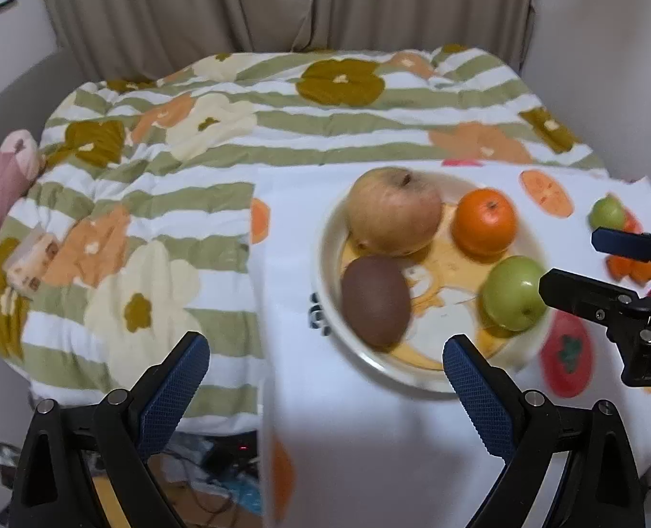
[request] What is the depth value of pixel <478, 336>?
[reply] Looks like 199 millimeters.
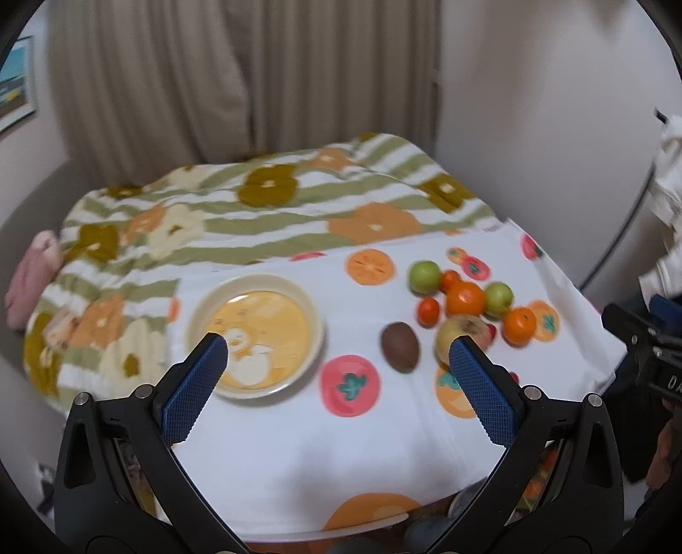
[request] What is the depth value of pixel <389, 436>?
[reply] Looks like 250 millimeters.
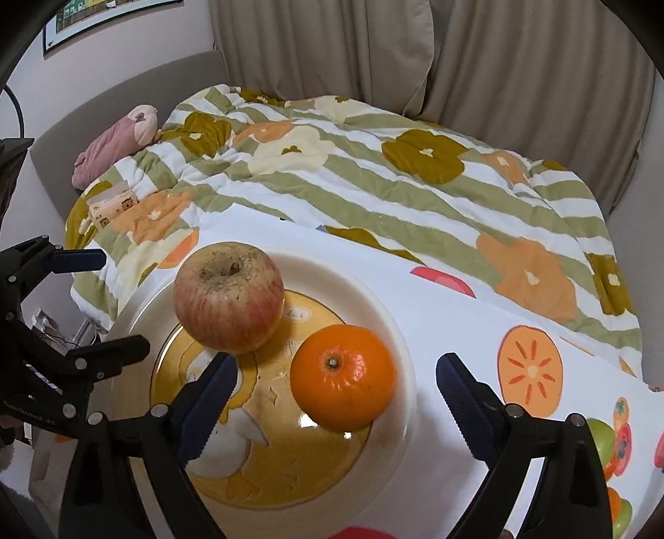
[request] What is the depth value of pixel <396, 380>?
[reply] Looks like 126 millimeters.
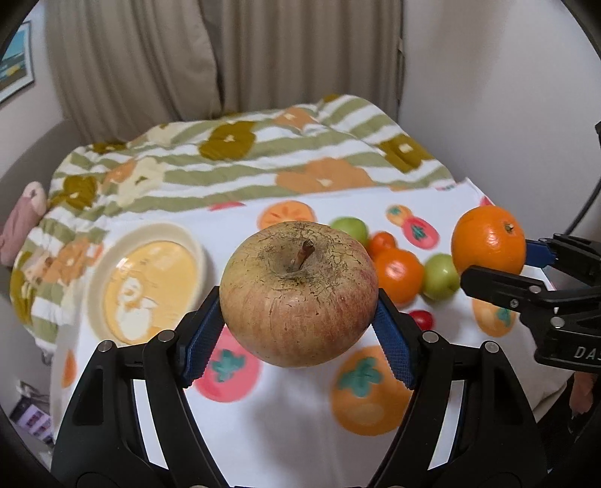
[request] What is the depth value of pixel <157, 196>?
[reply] Looks like 693 millimeters.
